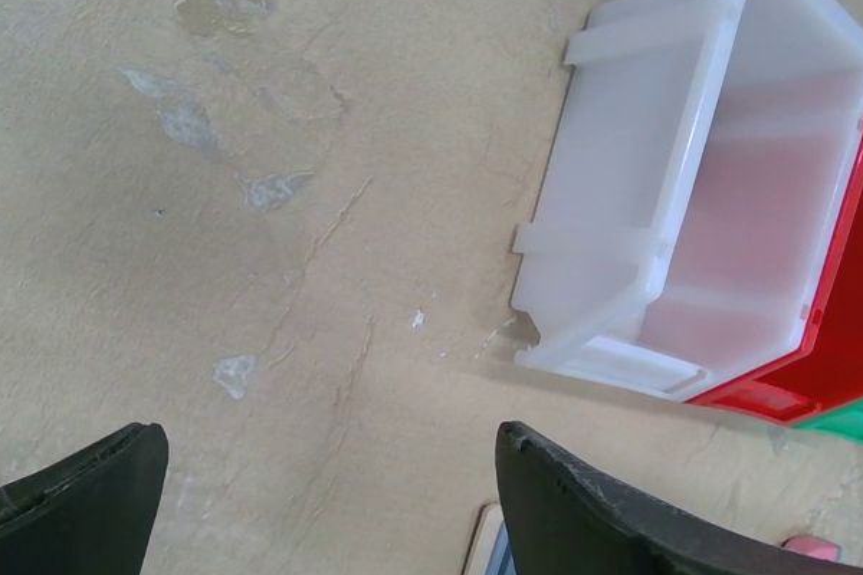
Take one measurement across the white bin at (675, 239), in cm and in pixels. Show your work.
Real size ≈ 13.2 cm
Opposite edges: (556, 141), (836, 218)
Apparent size = √((836 - 556)² + (218 - 141)²) = 290 px
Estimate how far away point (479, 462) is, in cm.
30.7
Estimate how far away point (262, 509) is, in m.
0.253
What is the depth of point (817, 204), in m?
0.284
